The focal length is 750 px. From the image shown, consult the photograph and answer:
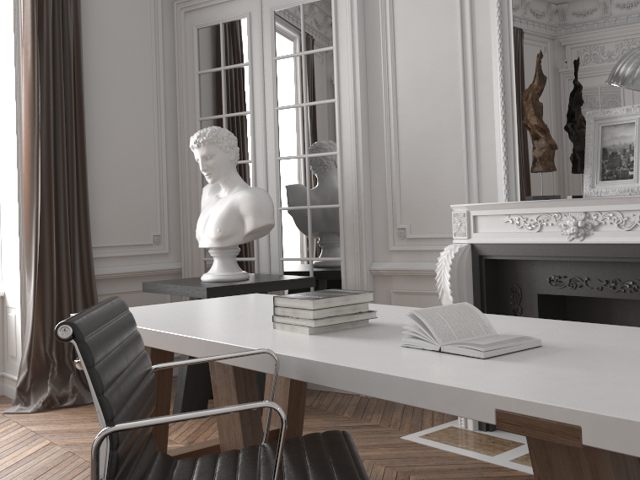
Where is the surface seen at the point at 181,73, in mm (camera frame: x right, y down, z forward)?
(-1001, -1204, 5370)

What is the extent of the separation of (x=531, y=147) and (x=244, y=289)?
1737 mm

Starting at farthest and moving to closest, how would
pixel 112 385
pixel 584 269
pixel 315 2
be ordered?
pixel 315 2, pixel 584 269, pixel 112 385

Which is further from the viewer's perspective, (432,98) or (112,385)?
(432,98)

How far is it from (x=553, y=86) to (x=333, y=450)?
2.67 m

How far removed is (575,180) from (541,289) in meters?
0.59

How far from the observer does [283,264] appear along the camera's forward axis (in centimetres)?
494

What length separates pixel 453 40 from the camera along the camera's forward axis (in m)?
4.24

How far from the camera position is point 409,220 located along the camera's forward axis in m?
4.46

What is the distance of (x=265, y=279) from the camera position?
4.42 meters

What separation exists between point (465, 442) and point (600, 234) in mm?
1185

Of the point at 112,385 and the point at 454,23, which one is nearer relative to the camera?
the point at 112,385

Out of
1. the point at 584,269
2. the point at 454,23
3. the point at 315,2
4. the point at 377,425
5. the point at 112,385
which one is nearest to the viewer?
the point at 112,385

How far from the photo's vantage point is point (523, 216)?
353 cm

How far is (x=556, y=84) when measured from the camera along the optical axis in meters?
3.76

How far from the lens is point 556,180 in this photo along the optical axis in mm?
3797

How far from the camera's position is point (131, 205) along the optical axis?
5.30 meters

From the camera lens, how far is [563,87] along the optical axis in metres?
3.73

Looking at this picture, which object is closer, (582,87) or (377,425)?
(582,87)

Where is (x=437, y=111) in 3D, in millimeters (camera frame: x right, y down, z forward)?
(688, -752, 4323)

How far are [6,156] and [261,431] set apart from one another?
3.05 meters

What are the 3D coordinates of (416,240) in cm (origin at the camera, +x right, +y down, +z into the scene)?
(58, 0, 444)

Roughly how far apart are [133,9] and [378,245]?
2.48 meters
